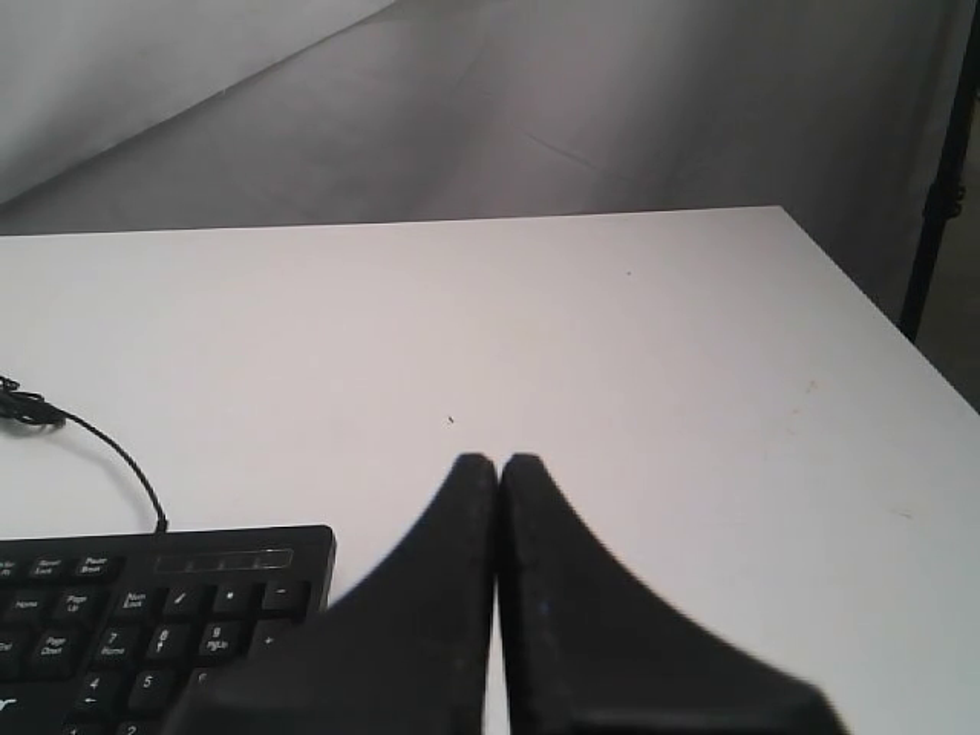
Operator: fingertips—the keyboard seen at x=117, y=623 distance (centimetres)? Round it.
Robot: 24 centimetres, roughly.
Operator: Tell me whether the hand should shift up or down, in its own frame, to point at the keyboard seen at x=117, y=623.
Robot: Shift down.
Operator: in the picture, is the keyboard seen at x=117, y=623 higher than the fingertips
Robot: No.
